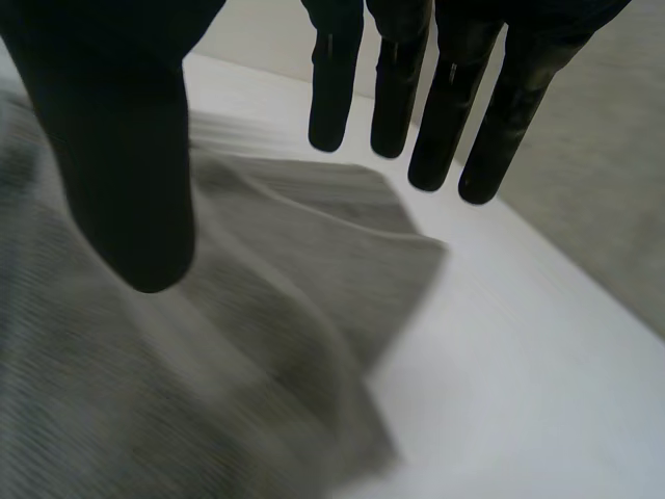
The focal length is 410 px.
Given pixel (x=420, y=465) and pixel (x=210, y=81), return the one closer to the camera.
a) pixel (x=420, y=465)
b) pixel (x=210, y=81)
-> a
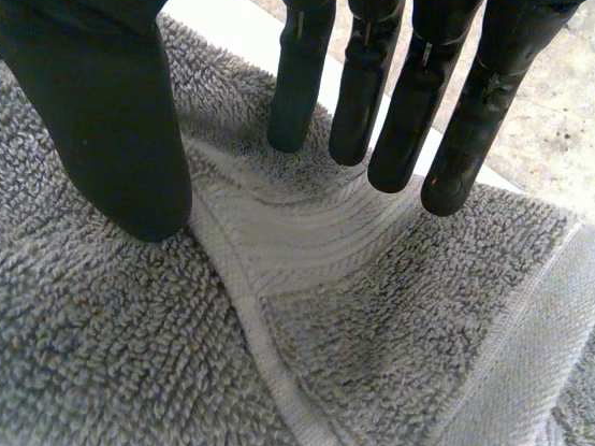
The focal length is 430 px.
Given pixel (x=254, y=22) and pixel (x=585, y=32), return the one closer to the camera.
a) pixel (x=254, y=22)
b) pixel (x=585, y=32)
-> b
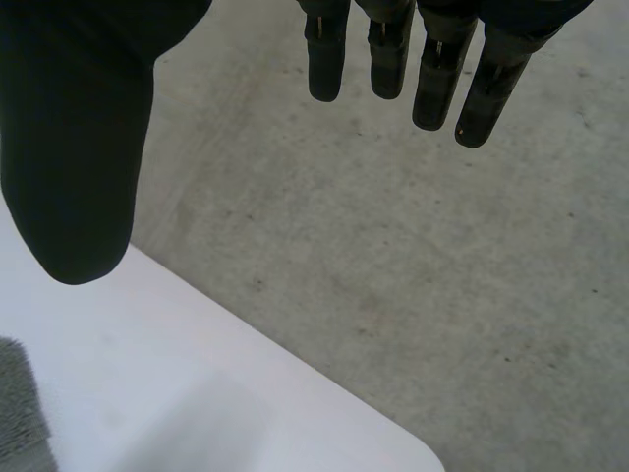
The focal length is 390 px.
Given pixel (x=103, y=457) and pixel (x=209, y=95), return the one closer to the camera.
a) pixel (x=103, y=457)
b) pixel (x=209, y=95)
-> a
